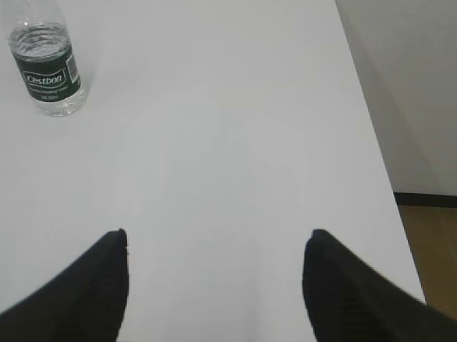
From the end effector fingertips to the dark green label it is 345mm.
The bottle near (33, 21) lies ahead of the gripper tips, along the gripper axis, by 296mm.
Relative to the gripper, the bottle is on the left.
Pointing the TCP at the bottle means moving it in the image up.
